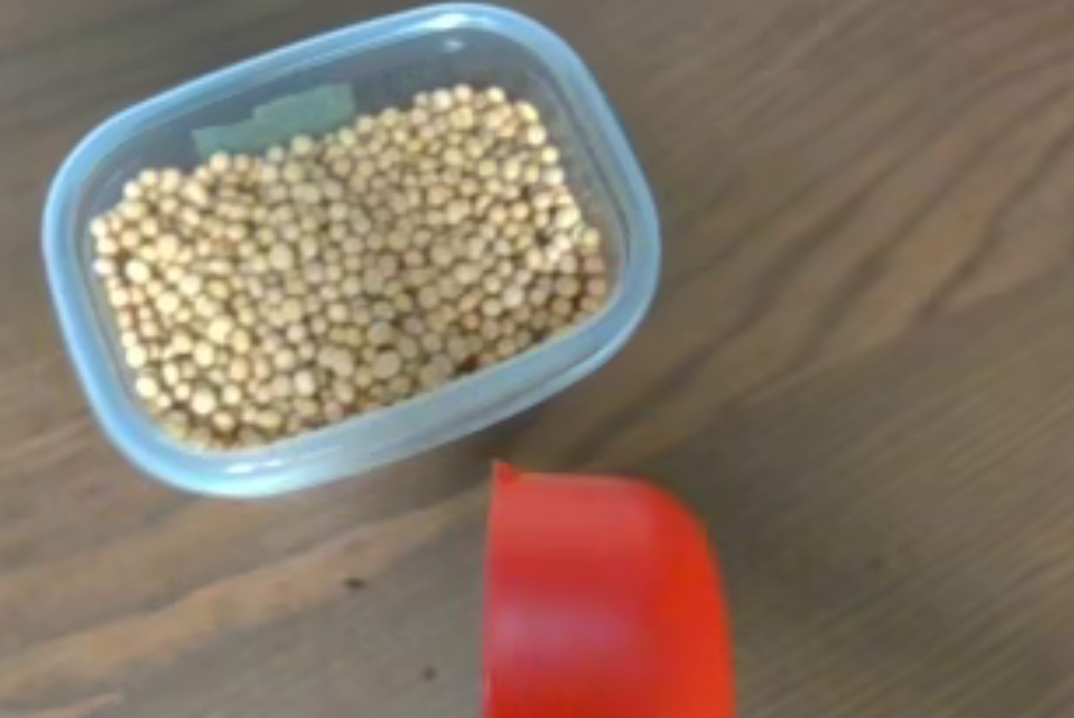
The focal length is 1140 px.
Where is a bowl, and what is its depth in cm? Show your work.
Pixel: (355, 71)
Edges: (71, 349), (632, 150)
Apparent size = sqrt((632 - 71)^2 + (349 - 150)^2) = 595 px
Actual size ≈ 16.0 cm
Depth = focal length * actual size / apparent size = 1140 * 16.0 / 595 = 30.7 cm
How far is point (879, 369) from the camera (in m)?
0.374
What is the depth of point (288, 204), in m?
0.331
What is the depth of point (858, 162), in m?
0.395
